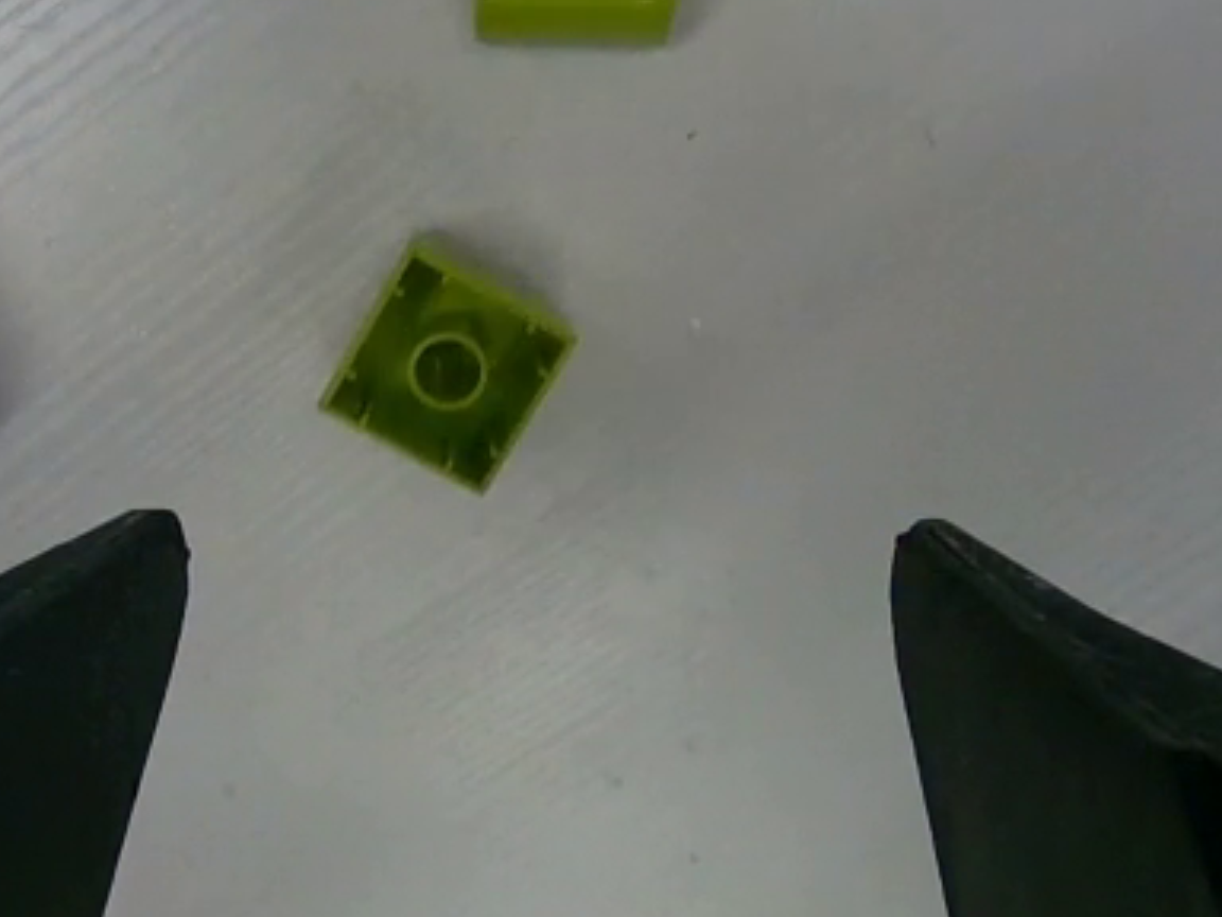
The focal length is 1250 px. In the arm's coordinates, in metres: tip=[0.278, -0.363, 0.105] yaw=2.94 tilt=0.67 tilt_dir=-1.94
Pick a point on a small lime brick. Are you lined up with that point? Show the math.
Small lime brick: at (450, 361)
Spot straight below the gripper: (489, 404)
Offset right in the picture ≈ -0.007 m
Offset up in the picture ≈ 0.008 m
Picture right, in the arm's axes = (cos(yaw), sin(yaw)) = (cos(2.94), sin(2.94)) = (-0.980, 0.200)
Picture up, in the arm's axes = (-sin(yaw), cos(yaw)) = (-0.200, -0.980)
Move = offset right × picture right + offset up × picture up = -0.007 × (-0.980, 0.200) + 0.008 × (-0.200, -0.980) = (0.005, -0.009) m
Goal = tip + move = (0.278, -0.363) + (0.005, -0.009) = (0.283, -0.372) m
Length of the move = √(0.005² + (-0.009)²) = 0.010 m
Lined up (within 0.02 m)? 0.010 < 0.02, so yes
